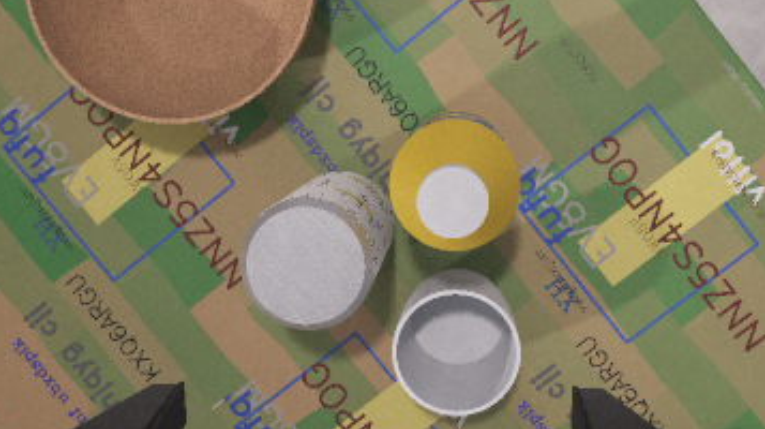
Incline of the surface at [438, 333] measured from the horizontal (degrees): 0°
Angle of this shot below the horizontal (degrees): 79°
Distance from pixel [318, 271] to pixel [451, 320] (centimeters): 14.7 cm
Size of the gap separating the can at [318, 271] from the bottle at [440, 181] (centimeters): 1.7 cm
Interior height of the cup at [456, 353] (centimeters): 6.6 cm
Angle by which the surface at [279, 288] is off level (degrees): 0°
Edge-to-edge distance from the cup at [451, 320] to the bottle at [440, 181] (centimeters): 3.2 cm
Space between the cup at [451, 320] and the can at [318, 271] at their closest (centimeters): 2.6 cm
